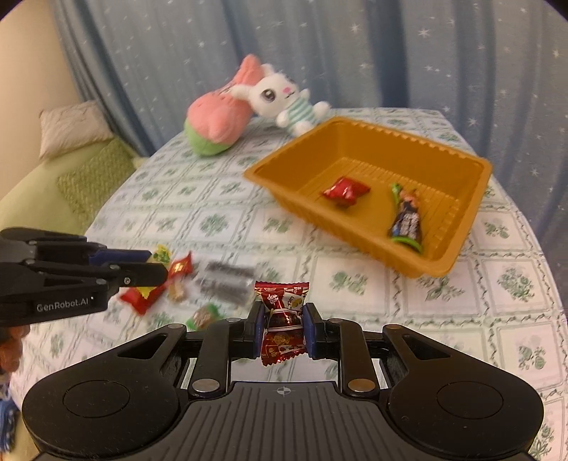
pixel column 257, row 311 range from camera (centimetres): 11.3
measured depth of pixel column 431, row 95 (centimetres): 55.7
sensor-to-pixel column 443, row 418 distance (centimetres): 4.0
camera-nearest of pixel column 317, row 221 and pixel column 134, row 192: pixel column 317, row 221
lens-to-pixel column 431, row 292 distance (centimetres): 23.9
range to pixel column 405, row 277 (centimetres): 25.8
Euclidean distance pixel column 257, row 311 to pixel column 431, row 292 (centimetres): 20.6
